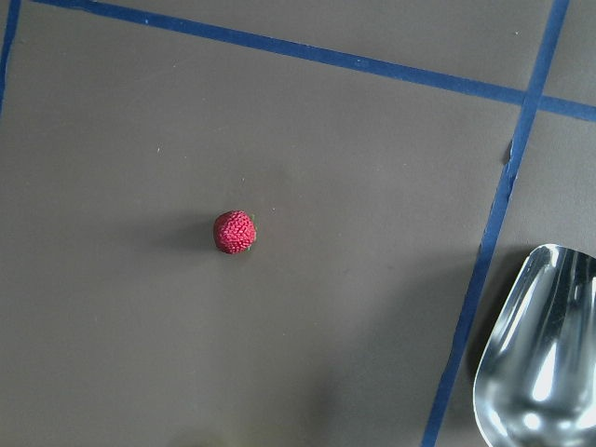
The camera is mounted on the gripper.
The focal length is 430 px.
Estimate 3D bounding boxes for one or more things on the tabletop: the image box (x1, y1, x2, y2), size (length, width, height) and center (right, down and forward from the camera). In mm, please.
- red strawberry: [213, 210, 256, 254], [30, 27, 27], [-45, 6, 314] mm

